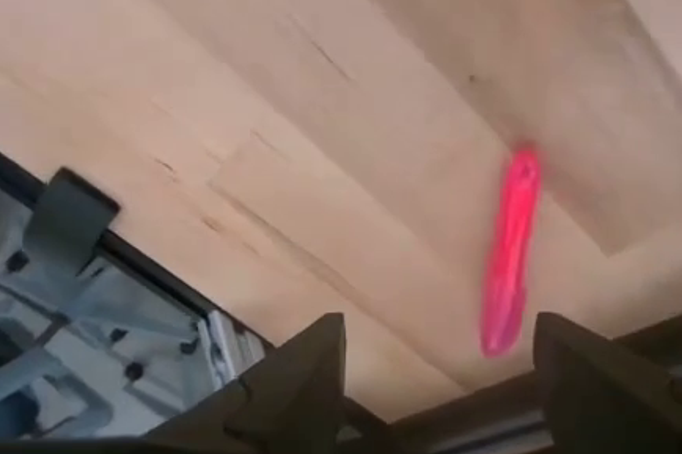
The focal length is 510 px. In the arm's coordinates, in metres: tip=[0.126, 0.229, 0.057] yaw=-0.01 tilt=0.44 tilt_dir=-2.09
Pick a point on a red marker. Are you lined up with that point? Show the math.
Red marker: at (519, 195)
Where the gripper would land: (478, 168)
Offset right in the picture ~ 0.014 m
Offset up in the picture ~ -0.006 m
Picture right, in the arm's axes = (cos(yaw), sin(yaw)) = (cos(-0.01), sin(-0.01)) = (1.000, -0.010)
Picture up, in the arm's axes = (-sin(yaw), cos(yaw)) = (0.010, 1.000)
Move = offset right * picture right + offset up * picture up = 0.014 * (1.000, -0.010) + (-0.006) * (0.010, 1.000) = (0.014, -0.006) m
New position = tip + move = (0.126, 0.229) + (0.014, -0.006) = (0.140, 0.223) m
Length of the move = sqrt(0.014**2 + (-0.006)**2) = 0.015 m
Lined up (within 0.02 m)? 0.015 < 0.02, so yes
